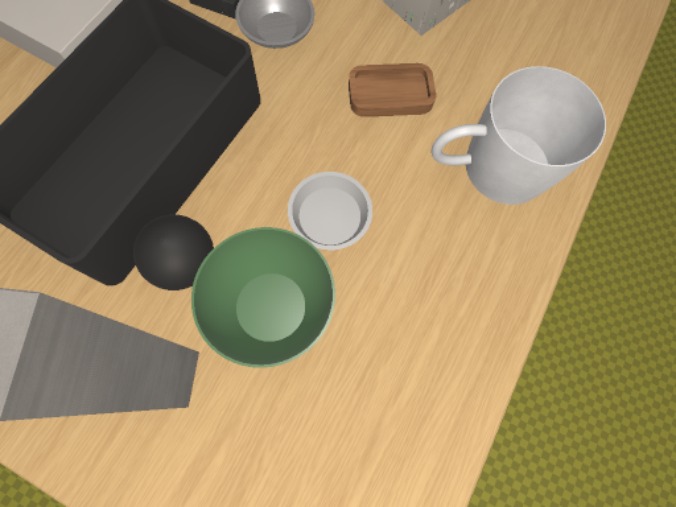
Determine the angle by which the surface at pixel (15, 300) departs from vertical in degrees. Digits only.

90

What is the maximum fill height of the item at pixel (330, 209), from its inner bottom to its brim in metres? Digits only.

0.015

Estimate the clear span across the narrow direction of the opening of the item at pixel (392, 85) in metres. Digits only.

0.042

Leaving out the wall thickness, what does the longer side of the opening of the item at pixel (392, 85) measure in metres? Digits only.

0.078

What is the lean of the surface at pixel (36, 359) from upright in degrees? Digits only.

0

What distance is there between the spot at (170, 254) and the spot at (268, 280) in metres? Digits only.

0.093

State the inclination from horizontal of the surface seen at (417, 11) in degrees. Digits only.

90

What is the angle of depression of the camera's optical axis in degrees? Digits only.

72

